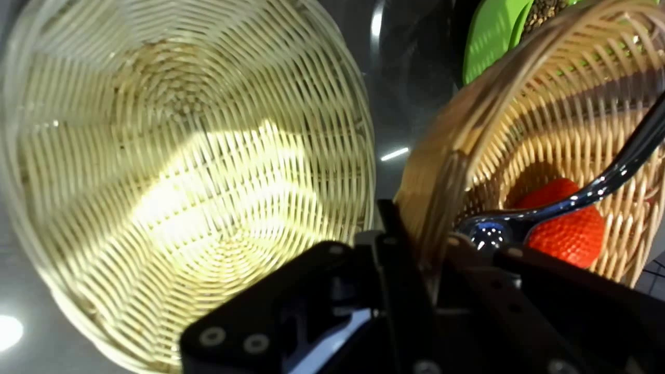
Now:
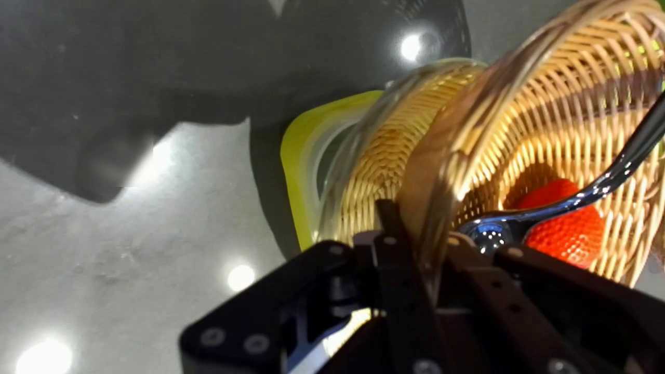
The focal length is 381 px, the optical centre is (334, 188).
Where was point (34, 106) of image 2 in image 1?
out of view
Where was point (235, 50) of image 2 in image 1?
out of view
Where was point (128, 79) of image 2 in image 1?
out of view
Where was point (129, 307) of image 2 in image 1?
out of view
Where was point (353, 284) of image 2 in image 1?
on the gripper
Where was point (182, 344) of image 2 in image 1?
on the gripper
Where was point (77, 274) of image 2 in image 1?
out of view
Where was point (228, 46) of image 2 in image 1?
out of view
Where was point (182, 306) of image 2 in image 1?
out of view
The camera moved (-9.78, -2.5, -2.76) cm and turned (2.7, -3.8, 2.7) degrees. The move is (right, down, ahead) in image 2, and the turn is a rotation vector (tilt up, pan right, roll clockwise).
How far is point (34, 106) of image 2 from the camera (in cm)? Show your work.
Same point in image 1: out of view, so can't triangulate
Depth by eye ≈ 19.0 cm
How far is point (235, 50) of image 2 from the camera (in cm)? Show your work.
Same point in image 1: out of view, so can't triangulate
Depth by eye ≈ 22.5 cm
